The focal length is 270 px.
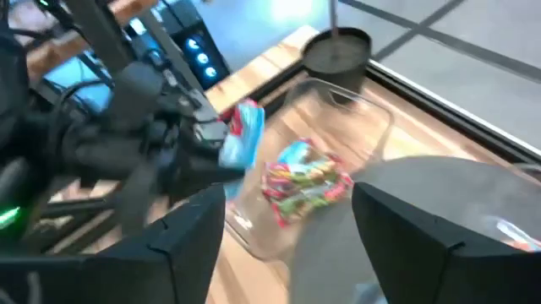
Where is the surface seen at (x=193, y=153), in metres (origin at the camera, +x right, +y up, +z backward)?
(-0.073, -0.001, -0.262)

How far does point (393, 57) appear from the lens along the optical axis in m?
1.820

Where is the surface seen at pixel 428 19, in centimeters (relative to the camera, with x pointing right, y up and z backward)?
(112.9, 94.2, -192.6)

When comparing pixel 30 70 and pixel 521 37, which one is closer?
pixel 30 70

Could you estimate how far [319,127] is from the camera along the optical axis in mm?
518

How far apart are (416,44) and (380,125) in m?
1.701

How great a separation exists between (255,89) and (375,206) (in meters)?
0.544

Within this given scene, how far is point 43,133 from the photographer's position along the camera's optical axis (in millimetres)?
213

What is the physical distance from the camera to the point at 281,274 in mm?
390

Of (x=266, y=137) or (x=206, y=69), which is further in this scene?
(x=206, y=69)

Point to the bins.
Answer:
[265, 230]

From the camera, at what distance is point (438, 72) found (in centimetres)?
165.5

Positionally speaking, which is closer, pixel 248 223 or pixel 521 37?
pixel 248 223

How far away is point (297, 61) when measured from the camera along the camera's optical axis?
2.009 ft

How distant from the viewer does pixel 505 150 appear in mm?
385

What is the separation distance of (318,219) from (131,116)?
298mm

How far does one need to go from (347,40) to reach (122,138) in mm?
419

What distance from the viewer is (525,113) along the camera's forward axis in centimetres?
136.3
